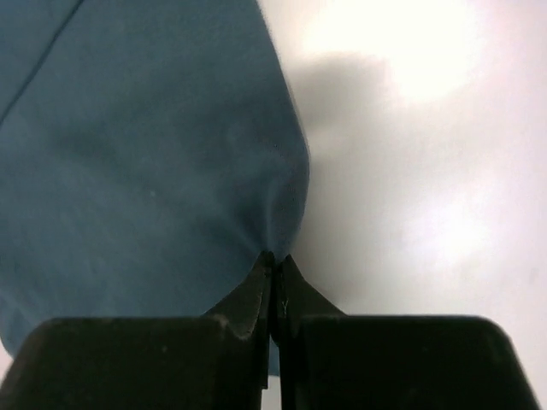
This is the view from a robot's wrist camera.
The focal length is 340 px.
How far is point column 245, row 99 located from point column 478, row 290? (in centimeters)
approximately 12.8 cm

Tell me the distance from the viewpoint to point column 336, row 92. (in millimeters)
approximately 130 mm

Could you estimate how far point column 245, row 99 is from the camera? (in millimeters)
approximately 139 mm

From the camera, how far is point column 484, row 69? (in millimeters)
approximately 121 mm

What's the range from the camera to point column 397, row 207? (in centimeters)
approximately 13.9 cm

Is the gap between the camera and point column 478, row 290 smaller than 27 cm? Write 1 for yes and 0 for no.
1

